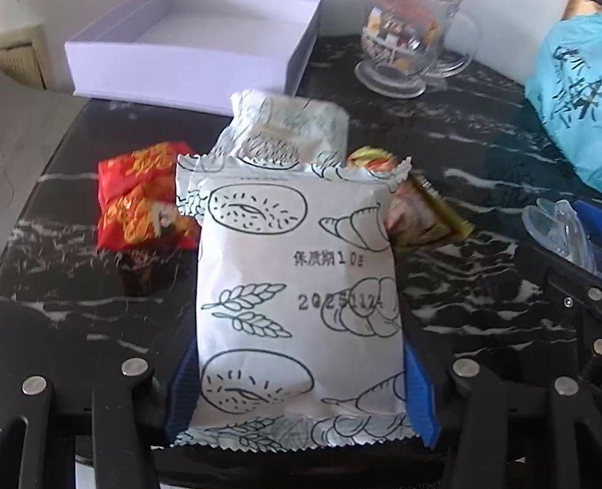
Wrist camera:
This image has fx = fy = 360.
Question: Find the depth of the spot at [48, 68]. Use cm. Answer in JSON.
Answer: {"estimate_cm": 70.3}

Question: Find the depth of the open white box @ [197, 55]. Use cm. Answer in JSON.
Answer: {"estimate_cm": 24.4}

Question: Find the depth of the black marble table @ [80, 293]. Use cm. Answer in JSON.
Answer: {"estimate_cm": 18.7}

Question: Find the depth of the white bread packet @ [298, 293]. Use cm. Answer in JSON.
Answer: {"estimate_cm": 8.9}

Question: Find the depth of the spot at [136, 112]. Use cm. Answer in JSON.
Answer: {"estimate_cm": 28.2}

Question: Find the depth of the spot at [211, 202]. Use cm. Answer in JSON.
Answer: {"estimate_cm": 10.0}

Question: Next: depth of the spot at [470, 78] minus depth of the spot at [48, 355]. Use cm. Answer in JSON.
Answer: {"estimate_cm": 22.3}

Question: what is distance between the spot at [136, 112] and the open white box @ [197, 55]
Use cm. Answer in JSON.
Answer: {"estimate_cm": 8.3}

